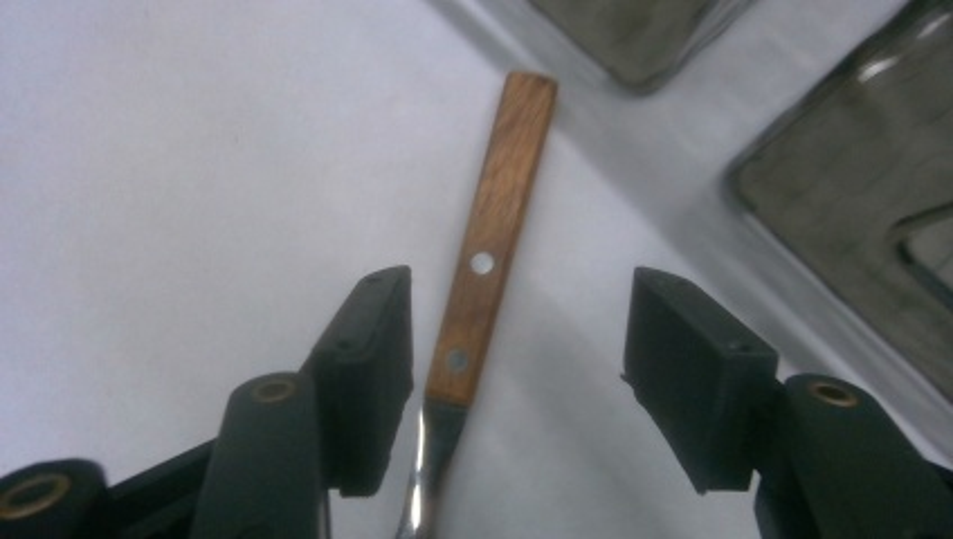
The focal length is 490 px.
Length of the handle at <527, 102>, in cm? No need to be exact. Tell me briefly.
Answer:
Along its longest axis, the handle at <527, 102> measures 10 centimeters.
